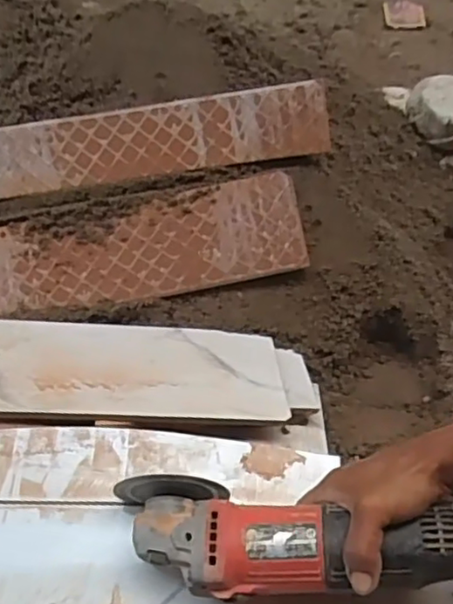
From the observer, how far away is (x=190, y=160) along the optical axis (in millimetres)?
795

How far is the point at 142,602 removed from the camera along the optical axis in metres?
0.482

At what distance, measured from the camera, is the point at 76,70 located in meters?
0.816

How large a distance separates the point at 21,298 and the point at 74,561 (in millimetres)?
386

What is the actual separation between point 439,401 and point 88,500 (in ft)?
1.438

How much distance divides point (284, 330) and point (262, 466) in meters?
0.253

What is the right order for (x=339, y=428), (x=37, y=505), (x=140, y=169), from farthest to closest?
1. (x=140, y=169)
2. (x=339, y=428)
3. (x=37, y=505)

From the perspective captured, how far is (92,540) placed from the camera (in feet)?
1.671

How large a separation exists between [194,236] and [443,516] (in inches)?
18.18

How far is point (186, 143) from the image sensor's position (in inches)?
31.15

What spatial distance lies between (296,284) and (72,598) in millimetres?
439

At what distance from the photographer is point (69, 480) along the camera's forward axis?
1.766 feet

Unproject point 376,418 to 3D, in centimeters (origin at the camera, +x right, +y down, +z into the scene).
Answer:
(18.1, 14.1, 73.6)

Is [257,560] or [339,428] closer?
[257,560]

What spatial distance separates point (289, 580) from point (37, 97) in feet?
2.185

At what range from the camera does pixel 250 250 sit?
768mm

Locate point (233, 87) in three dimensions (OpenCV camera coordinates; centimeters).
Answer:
(0.9, -27.3, 80.7)

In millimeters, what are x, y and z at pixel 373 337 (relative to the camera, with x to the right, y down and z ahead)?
(189, 46, 791)

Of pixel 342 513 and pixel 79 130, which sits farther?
pixel 79 130

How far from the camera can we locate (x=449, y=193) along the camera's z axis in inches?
40.67

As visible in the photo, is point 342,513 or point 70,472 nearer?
point 342,513

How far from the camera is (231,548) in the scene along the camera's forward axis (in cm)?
43.8

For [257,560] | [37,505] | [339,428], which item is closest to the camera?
[257,560]
